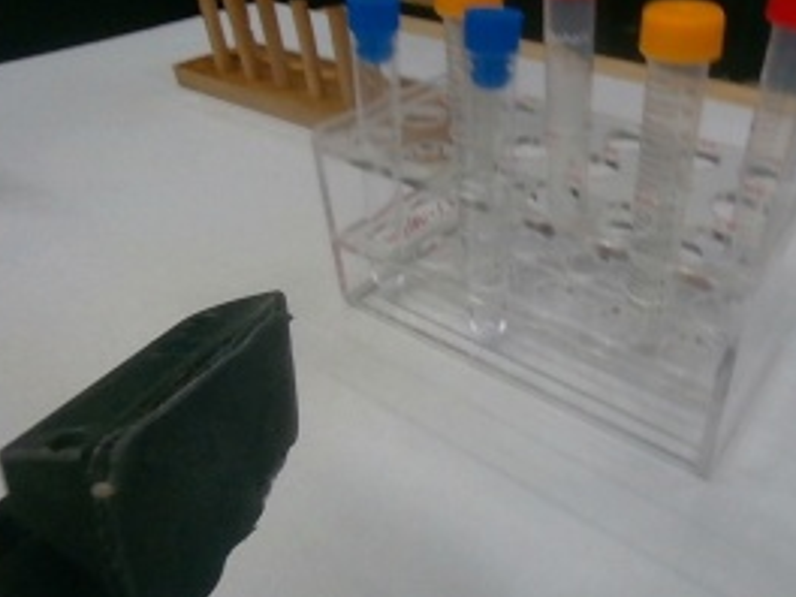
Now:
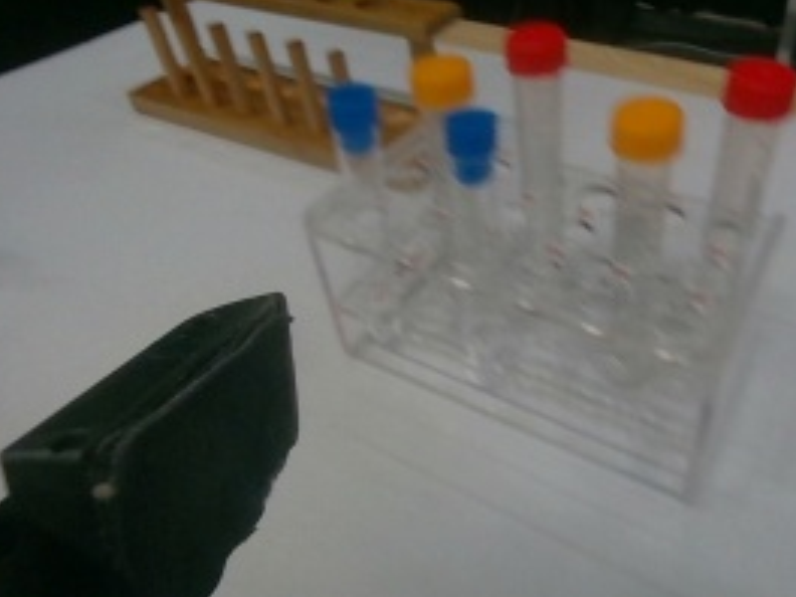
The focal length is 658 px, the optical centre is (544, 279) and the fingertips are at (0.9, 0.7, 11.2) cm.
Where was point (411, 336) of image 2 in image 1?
[415, 289]
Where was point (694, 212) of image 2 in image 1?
[729, 160]
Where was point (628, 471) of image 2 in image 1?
[640, 437]
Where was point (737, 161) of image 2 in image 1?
[779, 100]
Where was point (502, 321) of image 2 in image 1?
[511, 261]
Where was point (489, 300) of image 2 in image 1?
[498, 216]
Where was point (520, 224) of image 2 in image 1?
[539, 157]
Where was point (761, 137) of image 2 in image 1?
out of view
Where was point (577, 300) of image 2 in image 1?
[593, 223]
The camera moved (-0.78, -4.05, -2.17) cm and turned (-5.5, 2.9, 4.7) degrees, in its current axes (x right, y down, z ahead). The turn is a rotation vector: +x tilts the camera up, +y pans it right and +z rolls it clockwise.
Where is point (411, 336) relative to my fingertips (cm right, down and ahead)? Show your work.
Match in image 1: (415, 289)
Lens distortion: small
Without the rotation = (415, 289) rotated by (5.5, -2.9, -4.7) degrees = (378, 238)
Parallax in y = 238 − 336 = -98 px
Pixels from centre = 238 − 279 = -41 px
Depth = (focal length × move down − pixels from centre × move ahead) ÷ parallax = (658 × (-4.05) − (-41) × (-2.17)) ÷ (-98) = (-2664.9 − 88.97) ÷ (-98) = -2753.87 ÷ (-98) = 28.1 cm
Right of the camera = (x − centre x) × depth ÷ focal length = (411 − 544) × 28.1 ÷ 658 = -5.7 cm
Down from the camera = (y − centre y) × depth ÷ focal length = (336 − 279) × 28.1 ÷ 658 = 2.4 cm
Offset = (right, down, depth) − fingertips = (-5.7, 2.4, 28.1) − (0.9, 0.7, 11.2) = (-6.6, 1.7, 16.9) cm
Would the fingertips close on that exact spot? no
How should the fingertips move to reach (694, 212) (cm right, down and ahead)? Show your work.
Match in image 1: (729, 160)
Lens distortion: small
Without the rotation = (729, 160) rotated by (5.5, -2.9, -4.7) degrees = (684, 82)
Parallax in y = 82 − 212 = -130 px
Pixels from centre = 82 − 279 = -197 px
Depth = (focal length × move down − pixels from centre × move ahead) ÷ parallax = (658 × (-4.05) − (-197) × (-2.17)) ÷ (-130) = (-2664.9 − 427.49) ÷ (-130) = -3092.39 ÷ (-130) = 23.8 cm
Right of the camera = (x − centre x) × depth ÷ focal length = (694 − 544) × 23.8 ÷ 658 = 5.4 cm
Down from the camera = (y − centre y) × depth ÷ focal length = (212 − 279) × 23.8 ÷ 658 = -2.4 cm
Offset = (right, down, depth) − fingertips = (5.4, -2.4, 23.8) − (0.9, 0.7, 11.2) = (4.5, -3.1, 12.6) cm
Would the fingertips close on that exact spot? no
